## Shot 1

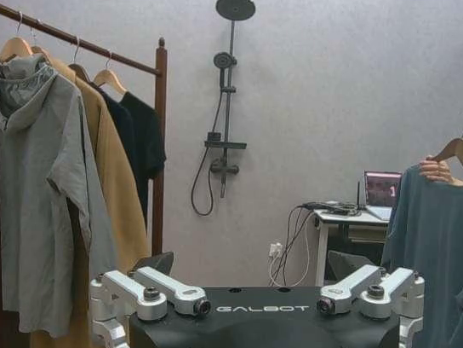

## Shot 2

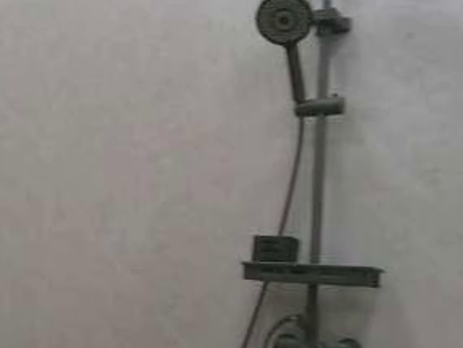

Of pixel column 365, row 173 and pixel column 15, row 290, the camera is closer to pixel column 365, row 173.
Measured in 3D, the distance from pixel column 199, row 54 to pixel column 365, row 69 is 0.43 meters.
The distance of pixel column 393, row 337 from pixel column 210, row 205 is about 0.53 meters.
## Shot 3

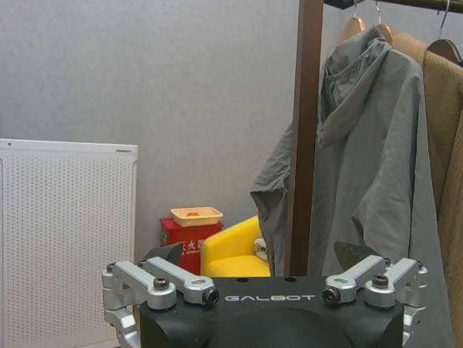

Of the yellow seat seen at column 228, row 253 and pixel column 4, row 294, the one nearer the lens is pixel column 4, row 294.
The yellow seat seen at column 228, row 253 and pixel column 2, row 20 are 1.67 meters apart.
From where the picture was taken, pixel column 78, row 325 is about 1.51 meters away.
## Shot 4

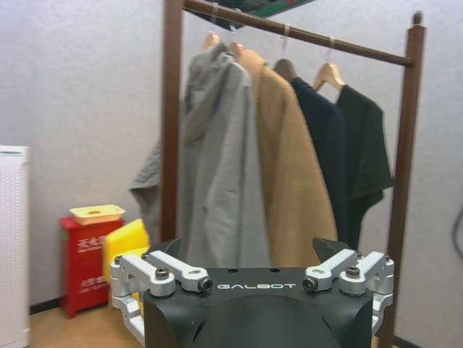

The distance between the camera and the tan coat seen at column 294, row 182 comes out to 0.44 meters.
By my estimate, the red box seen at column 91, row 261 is 1.75 meters from the camera.
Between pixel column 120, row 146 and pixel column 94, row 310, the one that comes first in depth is pixel column 94, row 310.
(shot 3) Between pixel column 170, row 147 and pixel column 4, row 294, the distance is 1.11 meters.
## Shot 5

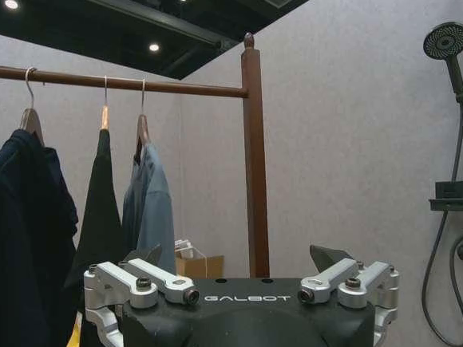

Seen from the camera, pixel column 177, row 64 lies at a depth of 5.65 meters.
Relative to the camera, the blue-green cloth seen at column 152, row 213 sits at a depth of 0.48 meters.
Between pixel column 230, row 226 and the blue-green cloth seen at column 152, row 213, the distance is 1.66 meters.
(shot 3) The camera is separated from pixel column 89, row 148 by 1.44 meters.
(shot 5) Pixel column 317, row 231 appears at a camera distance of 1.58 meters.
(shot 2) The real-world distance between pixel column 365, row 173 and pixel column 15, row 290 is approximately 1.06 meters.
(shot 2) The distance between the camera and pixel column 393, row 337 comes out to 1.36 meters.
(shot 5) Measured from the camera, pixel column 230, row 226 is 2.11 meters away.
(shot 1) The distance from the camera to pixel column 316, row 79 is 2.27 meters.
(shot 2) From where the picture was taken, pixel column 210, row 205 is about 1.59 meters away.
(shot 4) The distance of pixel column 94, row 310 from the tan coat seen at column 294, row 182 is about 1.85 meters.
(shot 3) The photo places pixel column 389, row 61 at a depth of 0.47 meters.
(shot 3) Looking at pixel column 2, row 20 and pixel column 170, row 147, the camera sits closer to pixel column 2, row 20.
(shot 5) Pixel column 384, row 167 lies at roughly 1.33 meters from the camera.
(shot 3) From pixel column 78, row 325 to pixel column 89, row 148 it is 0.81 meters.
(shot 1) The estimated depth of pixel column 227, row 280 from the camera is 2.38 meters.
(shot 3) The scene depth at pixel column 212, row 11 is 2.08 meters.
